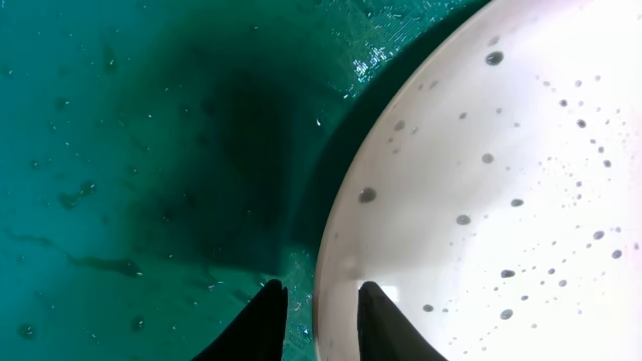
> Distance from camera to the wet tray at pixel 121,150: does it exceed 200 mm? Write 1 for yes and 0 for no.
0
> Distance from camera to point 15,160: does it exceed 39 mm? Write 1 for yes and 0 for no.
1
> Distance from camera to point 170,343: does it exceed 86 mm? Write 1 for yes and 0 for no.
1
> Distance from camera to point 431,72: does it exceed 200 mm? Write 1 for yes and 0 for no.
0
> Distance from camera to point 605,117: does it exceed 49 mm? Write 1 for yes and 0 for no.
1
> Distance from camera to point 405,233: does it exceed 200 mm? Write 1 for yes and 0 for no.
0
